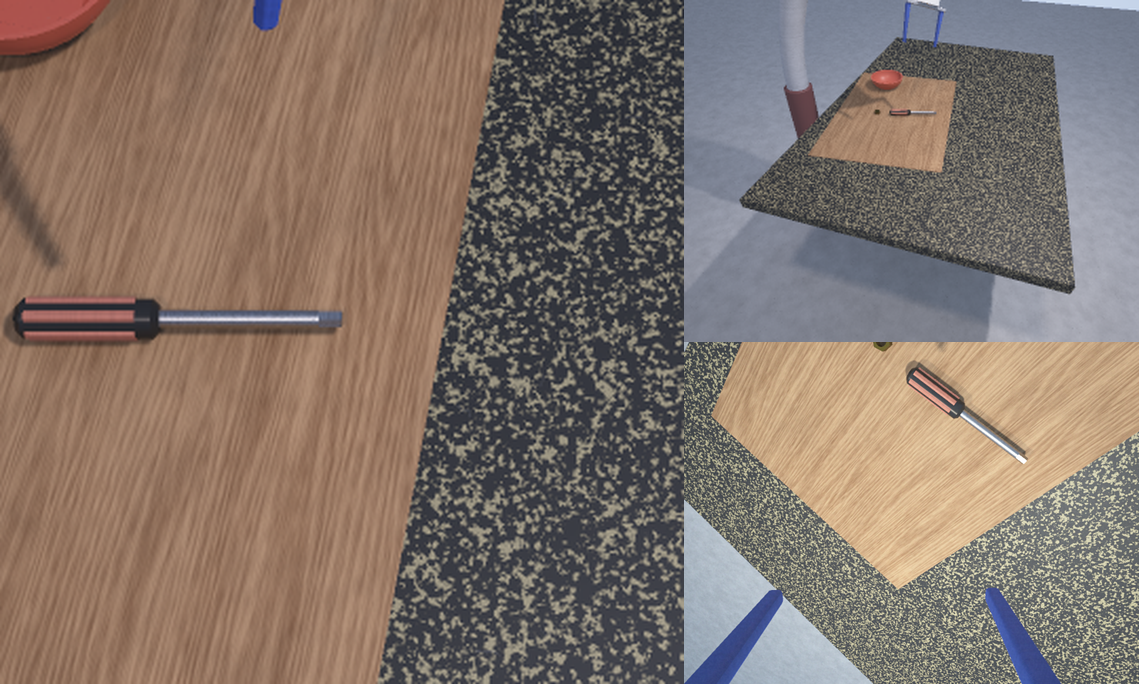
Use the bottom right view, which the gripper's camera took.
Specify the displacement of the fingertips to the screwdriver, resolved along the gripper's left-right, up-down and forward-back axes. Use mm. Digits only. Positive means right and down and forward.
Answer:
(55, -84, 181)
